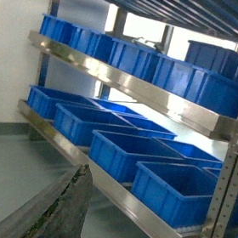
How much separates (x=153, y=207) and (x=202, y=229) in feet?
0.86

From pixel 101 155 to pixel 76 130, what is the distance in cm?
31.9

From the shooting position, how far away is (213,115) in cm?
131.8

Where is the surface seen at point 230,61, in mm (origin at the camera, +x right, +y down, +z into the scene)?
(659, -340, 1935)

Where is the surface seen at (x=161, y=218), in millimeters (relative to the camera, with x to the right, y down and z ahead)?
(200, 465, 1580)

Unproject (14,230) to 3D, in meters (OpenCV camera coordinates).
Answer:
(-0.022, 0.024, 0.079)

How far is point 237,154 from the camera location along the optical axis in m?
1.31

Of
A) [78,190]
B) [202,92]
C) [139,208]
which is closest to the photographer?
[78,190]

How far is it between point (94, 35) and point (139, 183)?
37.45 inches

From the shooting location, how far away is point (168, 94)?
1518 mm

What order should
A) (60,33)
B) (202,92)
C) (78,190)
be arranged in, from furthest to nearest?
(60,33), (202,92), (78,190)

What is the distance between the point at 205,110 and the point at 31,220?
1.32 metres

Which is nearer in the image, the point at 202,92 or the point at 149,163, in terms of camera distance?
the point at 202,92

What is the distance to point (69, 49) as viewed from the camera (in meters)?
2.31

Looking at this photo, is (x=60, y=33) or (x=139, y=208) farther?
(x=60, y=33)

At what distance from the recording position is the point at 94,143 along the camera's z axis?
2.12 metres

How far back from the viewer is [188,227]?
158.5 cm

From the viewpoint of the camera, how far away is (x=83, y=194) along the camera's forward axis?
10.8 cm

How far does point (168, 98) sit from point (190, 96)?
10.1cm

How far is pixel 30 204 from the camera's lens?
0.10 m

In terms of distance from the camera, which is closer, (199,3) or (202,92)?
(202,92)

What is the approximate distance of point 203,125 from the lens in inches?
53.29

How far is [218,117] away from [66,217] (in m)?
1.28
